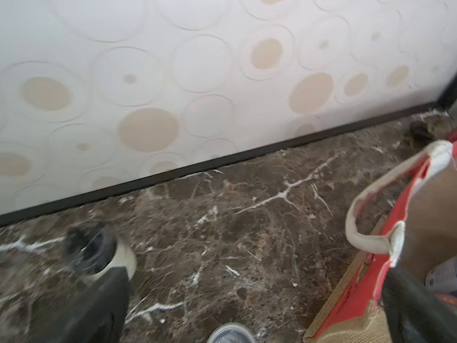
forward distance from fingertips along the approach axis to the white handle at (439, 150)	18.9 centimeters.
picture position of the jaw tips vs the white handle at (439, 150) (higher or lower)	Lower.
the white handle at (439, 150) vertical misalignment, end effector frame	Down by 6.0 centimeters.
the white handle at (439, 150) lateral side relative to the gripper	Right.
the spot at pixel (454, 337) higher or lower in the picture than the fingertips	Lower.
